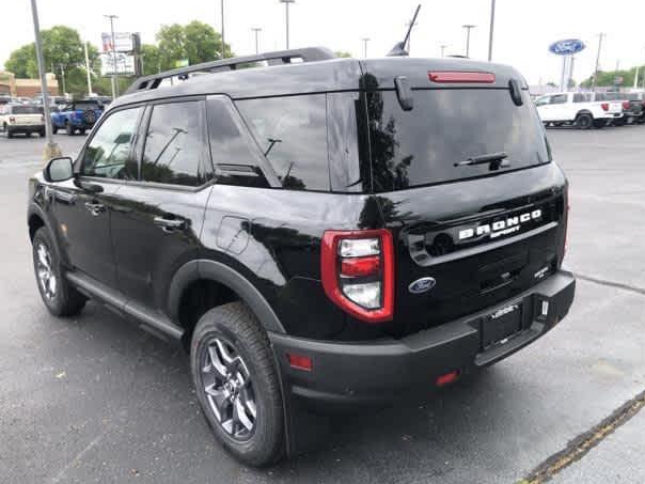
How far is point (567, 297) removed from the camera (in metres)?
3.11

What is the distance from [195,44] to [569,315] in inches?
3262

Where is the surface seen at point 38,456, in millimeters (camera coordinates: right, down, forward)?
(-1440, 1090, 2924)

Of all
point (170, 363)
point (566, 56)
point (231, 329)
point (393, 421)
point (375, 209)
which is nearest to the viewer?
point (375, 209)

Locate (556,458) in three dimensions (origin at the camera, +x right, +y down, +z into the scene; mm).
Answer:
(1145, 1059, 2803)

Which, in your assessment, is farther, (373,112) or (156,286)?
(156,286)

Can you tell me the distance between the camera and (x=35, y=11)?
1486 cm

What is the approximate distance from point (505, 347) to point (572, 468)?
0.65 meters

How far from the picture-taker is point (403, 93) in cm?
242

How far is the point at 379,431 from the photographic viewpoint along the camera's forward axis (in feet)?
10.2

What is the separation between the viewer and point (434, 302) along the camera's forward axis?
2434 mm

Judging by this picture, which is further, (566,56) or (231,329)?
(566,56)

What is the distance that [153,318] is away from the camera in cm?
338

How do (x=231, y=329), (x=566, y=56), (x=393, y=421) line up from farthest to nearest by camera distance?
(x=566, y=56) > (x=393, y=421) > (x=231, y=329)

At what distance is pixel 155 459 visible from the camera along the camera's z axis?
2.88 meters

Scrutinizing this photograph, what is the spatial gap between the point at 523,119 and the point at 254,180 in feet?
4.90

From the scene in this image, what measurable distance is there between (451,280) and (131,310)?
2.06 m

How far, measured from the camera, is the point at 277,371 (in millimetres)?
2530

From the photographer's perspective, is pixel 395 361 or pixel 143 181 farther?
pixel 143 181

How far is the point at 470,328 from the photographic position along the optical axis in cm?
254

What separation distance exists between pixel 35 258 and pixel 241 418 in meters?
3.17

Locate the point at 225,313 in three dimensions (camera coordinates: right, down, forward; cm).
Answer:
(-47, 34, 278)

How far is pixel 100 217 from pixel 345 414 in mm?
2197
